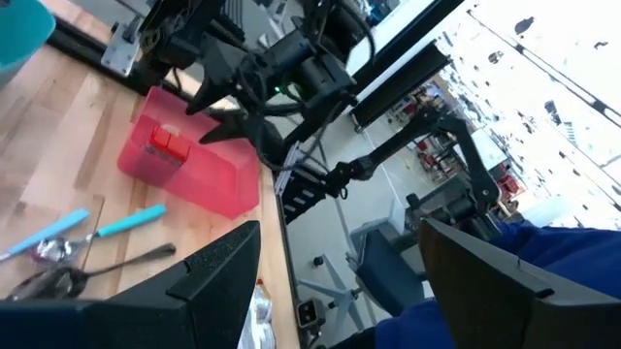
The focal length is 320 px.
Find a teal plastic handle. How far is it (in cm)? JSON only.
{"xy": [153, 212], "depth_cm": 49.3}
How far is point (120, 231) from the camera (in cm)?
44.8
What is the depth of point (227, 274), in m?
0.076
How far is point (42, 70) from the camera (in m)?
0.514
